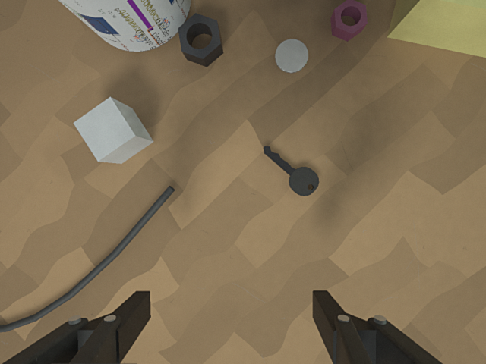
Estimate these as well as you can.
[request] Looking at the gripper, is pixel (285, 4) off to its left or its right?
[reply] right
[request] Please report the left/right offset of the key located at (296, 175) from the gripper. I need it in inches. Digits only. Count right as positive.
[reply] +1.6
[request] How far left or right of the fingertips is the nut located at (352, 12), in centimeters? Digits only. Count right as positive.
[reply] +7.6
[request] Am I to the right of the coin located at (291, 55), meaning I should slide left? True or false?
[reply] False
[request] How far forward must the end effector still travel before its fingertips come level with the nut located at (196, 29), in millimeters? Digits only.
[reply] 40
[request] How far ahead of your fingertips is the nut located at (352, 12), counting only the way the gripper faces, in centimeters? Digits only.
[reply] 3.8
